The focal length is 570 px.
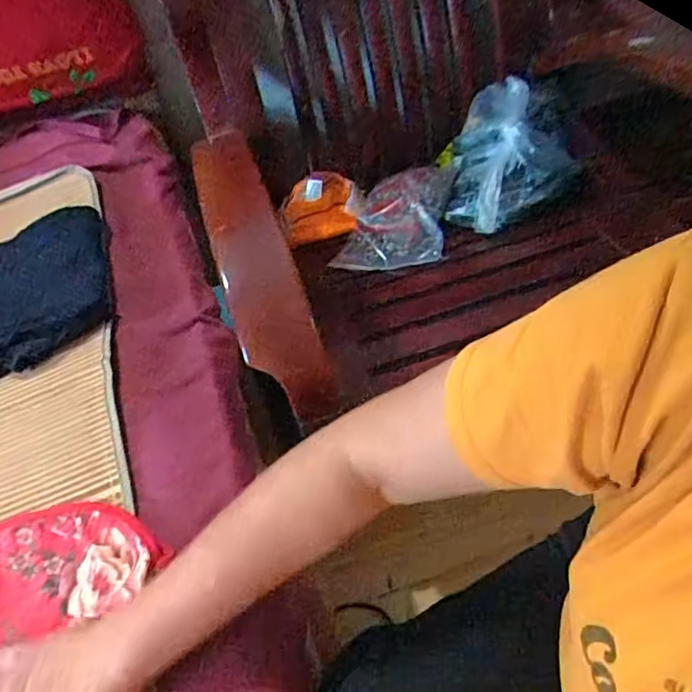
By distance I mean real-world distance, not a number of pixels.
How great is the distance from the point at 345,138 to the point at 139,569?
106.5 centimetres

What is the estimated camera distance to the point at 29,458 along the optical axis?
1.825 ft

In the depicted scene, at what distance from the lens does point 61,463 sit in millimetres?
544

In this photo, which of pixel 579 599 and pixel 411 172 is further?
pixel 411 172

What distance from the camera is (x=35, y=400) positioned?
23.31 inches

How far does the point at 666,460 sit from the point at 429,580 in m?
0.668

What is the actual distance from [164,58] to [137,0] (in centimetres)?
12.3

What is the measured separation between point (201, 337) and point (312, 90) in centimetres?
61.4

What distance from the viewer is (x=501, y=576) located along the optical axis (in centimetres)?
52.0

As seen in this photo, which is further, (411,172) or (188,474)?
(411,172)

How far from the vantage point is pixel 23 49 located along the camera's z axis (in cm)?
83.8

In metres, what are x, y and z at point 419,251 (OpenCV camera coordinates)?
(0.111, -0.142, 0.851)

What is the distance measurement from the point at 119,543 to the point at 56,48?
780 millimetres

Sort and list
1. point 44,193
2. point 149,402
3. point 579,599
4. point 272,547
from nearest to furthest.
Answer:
point 579,599, point 272,547, point 149,402, point 44,193

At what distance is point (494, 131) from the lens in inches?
32.48

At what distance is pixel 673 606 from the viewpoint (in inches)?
10.31

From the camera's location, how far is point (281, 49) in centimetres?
99.8

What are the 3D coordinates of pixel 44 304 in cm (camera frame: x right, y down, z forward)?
(-34.0, -4.7, 63.9)

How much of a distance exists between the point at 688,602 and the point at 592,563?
2.39 inches

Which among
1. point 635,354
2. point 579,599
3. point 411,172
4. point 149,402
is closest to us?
point 635,354

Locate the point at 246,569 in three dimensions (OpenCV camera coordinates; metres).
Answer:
(-0.070, 0.157, 0.398)

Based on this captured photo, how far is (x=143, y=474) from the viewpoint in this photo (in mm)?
530

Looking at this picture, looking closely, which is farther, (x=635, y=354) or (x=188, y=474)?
(x=188, y=474)
